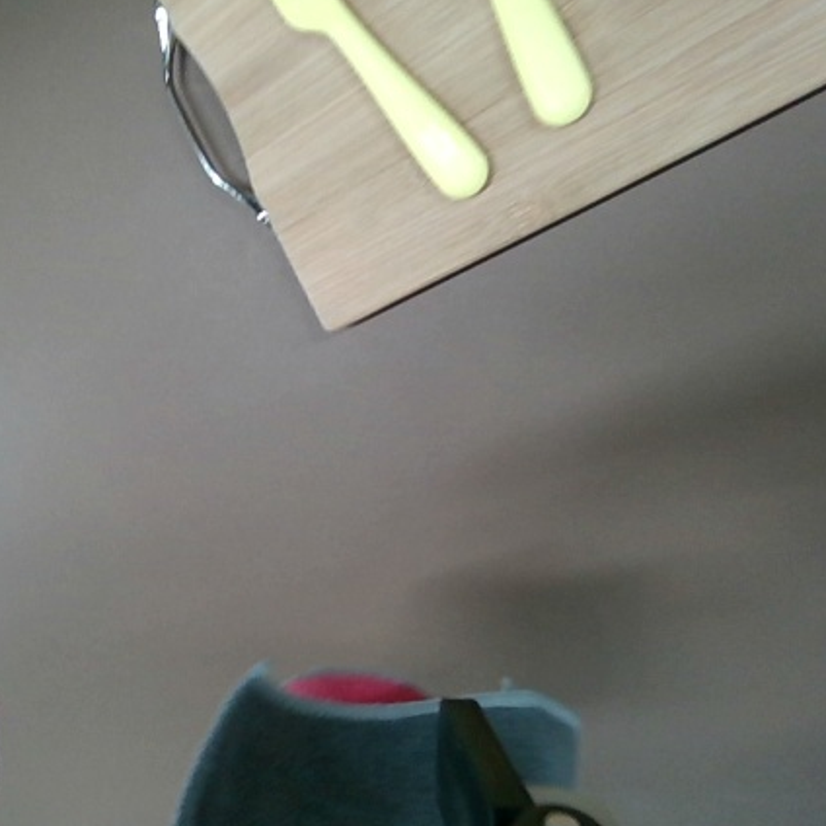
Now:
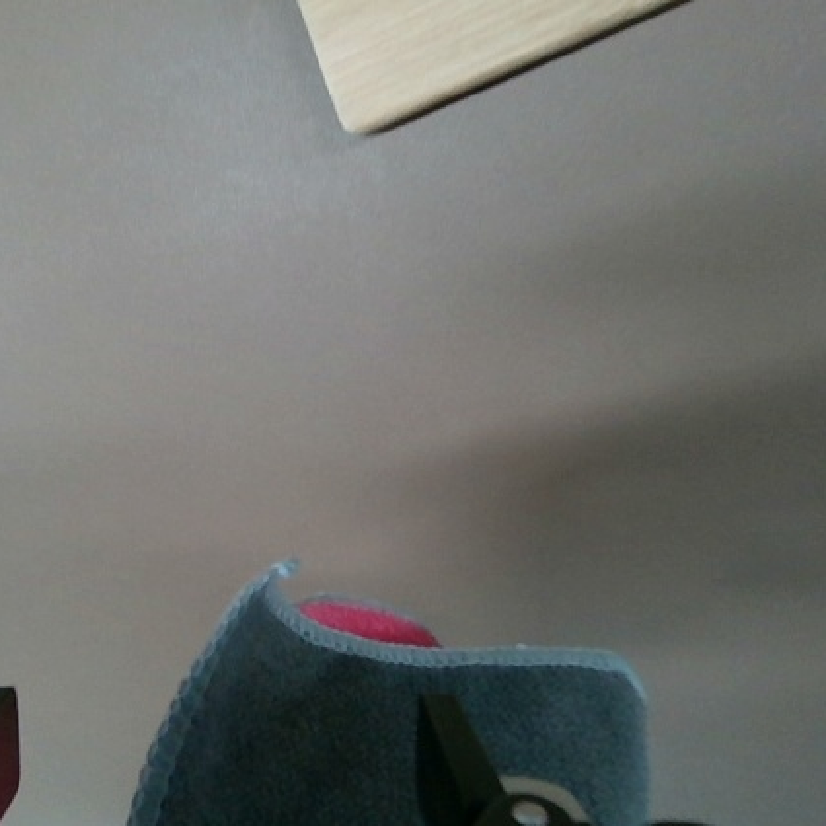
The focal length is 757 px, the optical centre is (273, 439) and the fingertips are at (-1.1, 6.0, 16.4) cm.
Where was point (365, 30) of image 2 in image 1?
[331, 260]
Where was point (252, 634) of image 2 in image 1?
[248, 713]
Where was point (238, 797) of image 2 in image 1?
[247, 825]
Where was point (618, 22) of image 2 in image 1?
[512, 242]
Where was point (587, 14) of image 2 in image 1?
[488, 241]
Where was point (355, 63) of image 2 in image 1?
[327, 283]
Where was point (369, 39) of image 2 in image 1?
[334, 267]
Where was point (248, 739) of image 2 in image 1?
[252, 785]
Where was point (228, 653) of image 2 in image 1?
[231, 729]
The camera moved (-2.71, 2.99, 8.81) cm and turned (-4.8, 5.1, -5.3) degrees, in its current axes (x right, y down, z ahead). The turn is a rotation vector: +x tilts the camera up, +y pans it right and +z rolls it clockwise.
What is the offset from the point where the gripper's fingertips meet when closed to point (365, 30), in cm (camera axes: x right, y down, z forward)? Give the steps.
Match in image 1: (331, 260)
Lens distortion: small
Corrected for the turn = (331, 260) rotated by (4.8, -5.1, 5.3) degrees = (284, 196)
Shift in y = 196 − 30 = 166 px
Pixels from centre = 196 − 439 = -243 px
Depth = (focal length × move down − pixels from centre × move ahead) ÷ shift = (757 × 2.99 − (-243) × 8.81) ÷ 166 = (2263.43 − (-2140.83)) ÷ 166 = 4404.26 ÷ 166 = 26.5 cm
Right of the camera ≈ 3.2 cm
Down from the camera ≈ -14.5 cm
Offset = (right, down, depth) − fingertips = (3.2, -14.5, 26.5) − (-1.1, 6.0, 16.4) = (4.3, -20.5, 10.1) cm
Between the fingers? no
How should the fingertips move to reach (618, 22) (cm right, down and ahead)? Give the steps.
Match in image 1: (512, 242)
Lens distortion: small
Corrected for the turn = (512, 242) rotated by (4.8, -5.1, 5.3) degrees = (465, 199)
Shift in y = 199 − 22 = 177 px
Pixels from centre = 199 − 439 = -240 px
Depth = (focal length × move down − pixels from centre × move ahead) ÷ shift = (757 × 2.99 − (-240) × 8.81) ÷ 177 = (2263.43 − (-2114.4)) ÷ 177 = 4377.83 ÷ 177 = 24.7 cm
Right of the camera ≈ 11.4 cm
Down from the camera ≈ -13.8 cm
Offset = (right, down, depth) − fingertips = (11.4, -13.8, 24.7) − (-1.1, 6.0, 16.4) = (12.5, -19.8, 8.3) cm
Between the fingers? no
